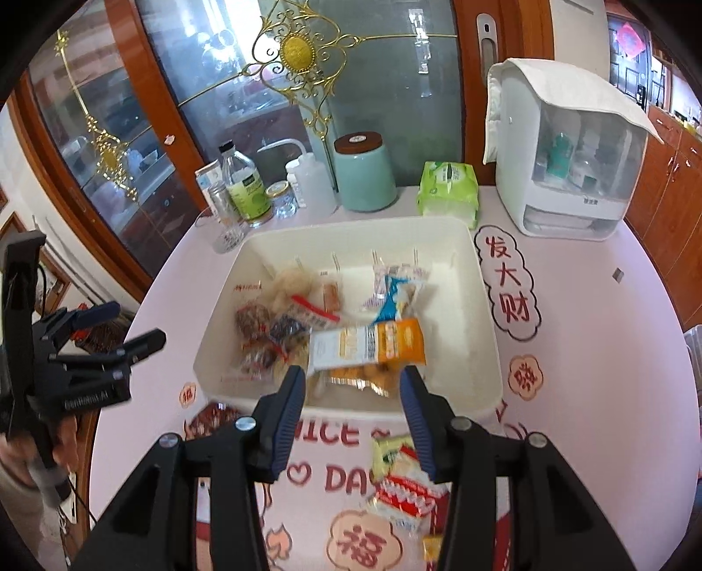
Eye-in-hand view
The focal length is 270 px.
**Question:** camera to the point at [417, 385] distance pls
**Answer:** 102 millimetres

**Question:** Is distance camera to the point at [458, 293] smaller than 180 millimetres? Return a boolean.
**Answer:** false

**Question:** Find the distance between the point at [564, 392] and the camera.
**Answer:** 237 millimetres

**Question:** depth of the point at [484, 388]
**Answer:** 222 millimetres

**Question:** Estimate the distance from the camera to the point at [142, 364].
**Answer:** 390 millimetres

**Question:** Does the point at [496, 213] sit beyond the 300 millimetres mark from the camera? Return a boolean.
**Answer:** true

